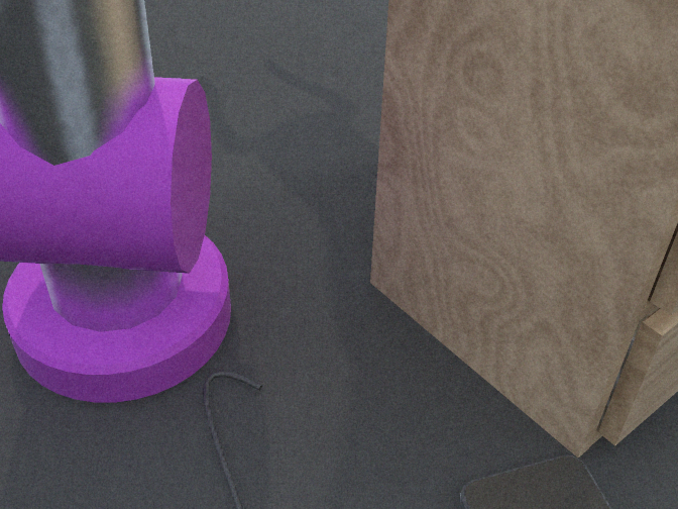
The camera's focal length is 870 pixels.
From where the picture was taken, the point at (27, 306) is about 535 millimetres away.
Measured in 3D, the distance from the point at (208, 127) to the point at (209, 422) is 175 millimetres.
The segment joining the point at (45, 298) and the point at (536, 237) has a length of 300 millimetres.
